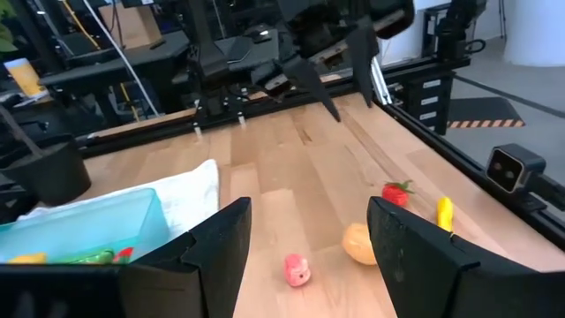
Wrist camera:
Q: From the camera's view, to which side is the red strawberry located at 395,190 displaced from the gripper, right or left?
A: right
Q: With a dark bar growing down from the image's top, would the tan plastic potato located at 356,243 stay uncovered longer than the red strawberry located at 395,190?
A: yes
Q: Would a small leftward shift of the gripper, as seen by the wrist camera, take it toward or away from the tan plastic potato?
A: away from
Q: Suppose the image is a map with north at the top. Is the red strawberry located at 395,190 north of the tan plastic potato?
A: yes
Q: If the gripper moved right, as seen from its wrist camera, would that carry it toward the tan plastic potato?
A: yes
